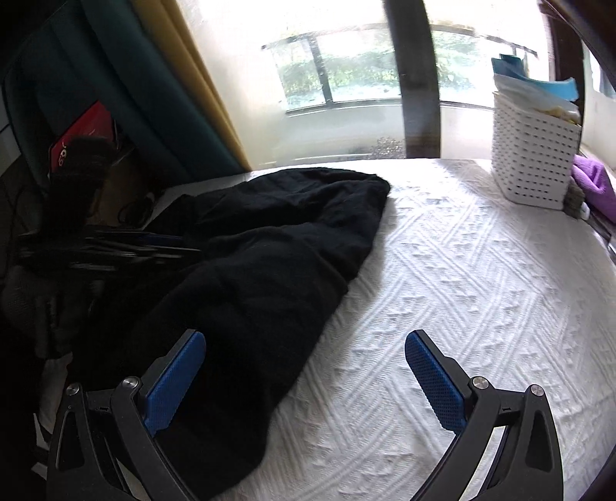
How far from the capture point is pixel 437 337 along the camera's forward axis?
138 mm

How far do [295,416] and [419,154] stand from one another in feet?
1.37

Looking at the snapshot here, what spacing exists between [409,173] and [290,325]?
0.25m

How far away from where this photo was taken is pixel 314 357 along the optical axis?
0.15 m

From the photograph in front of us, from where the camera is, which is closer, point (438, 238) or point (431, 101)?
point (438, 238)

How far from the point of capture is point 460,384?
6.1 cm

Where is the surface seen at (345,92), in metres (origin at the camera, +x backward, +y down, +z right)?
(-0.304, -0.275, 0.063)

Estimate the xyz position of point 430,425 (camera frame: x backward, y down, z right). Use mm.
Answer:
(-104, 95, 74)

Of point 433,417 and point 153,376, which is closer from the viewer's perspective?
point 153,376

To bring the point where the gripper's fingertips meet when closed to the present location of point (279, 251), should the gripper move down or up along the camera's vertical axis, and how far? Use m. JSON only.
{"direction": "up", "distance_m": 0.045}

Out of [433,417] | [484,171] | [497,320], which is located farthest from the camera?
[484,171]

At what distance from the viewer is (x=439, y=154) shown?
0.33 metres

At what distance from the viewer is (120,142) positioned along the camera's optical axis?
284mm

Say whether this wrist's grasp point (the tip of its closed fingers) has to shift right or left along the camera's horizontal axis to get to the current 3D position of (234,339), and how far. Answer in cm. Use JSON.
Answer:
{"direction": "left", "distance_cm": 3.9}

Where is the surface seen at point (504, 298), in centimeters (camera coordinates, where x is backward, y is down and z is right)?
(-13.8, 2.6, 15.6)

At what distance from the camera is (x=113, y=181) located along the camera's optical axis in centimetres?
30.7

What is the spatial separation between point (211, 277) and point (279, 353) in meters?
0.06

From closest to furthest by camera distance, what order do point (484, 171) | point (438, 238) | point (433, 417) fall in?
point (433, 417)
point (438, 238)
point (484, 171)

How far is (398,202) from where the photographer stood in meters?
0.24

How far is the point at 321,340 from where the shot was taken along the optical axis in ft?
0.53

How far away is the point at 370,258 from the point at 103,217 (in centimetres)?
42.3

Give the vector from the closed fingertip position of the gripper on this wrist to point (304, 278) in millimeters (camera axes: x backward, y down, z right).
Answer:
(-19, -29, -2)

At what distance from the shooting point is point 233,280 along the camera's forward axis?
0.431 ft

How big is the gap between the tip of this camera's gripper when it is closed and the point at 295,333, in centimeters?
1.0

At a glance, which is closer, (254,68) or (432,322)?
(432,322)

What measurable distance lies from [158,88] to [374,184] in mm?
324

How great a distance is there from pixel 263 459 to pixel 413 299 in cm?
15.2
